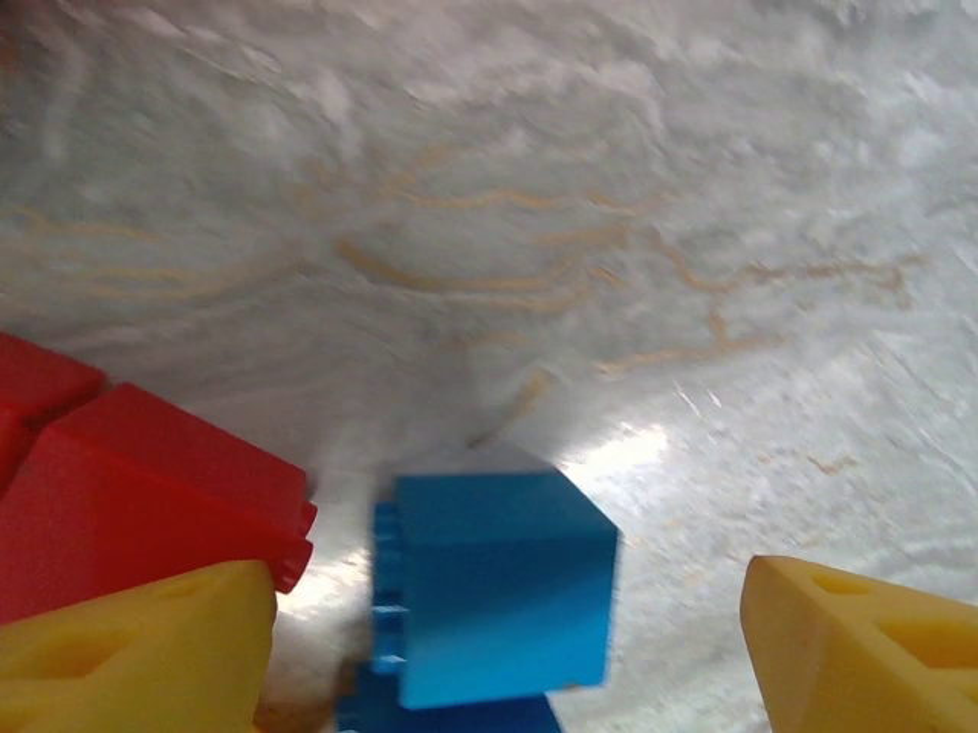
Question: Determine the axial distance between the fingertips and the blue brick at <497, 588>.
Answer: 9 mm.

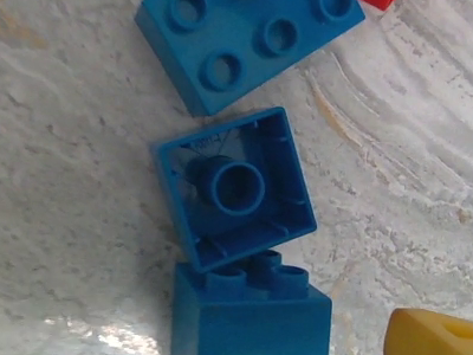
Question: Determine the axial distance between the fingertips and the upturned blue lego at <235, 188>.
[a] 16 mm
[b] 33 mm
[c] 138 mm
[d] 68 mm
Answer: [b]

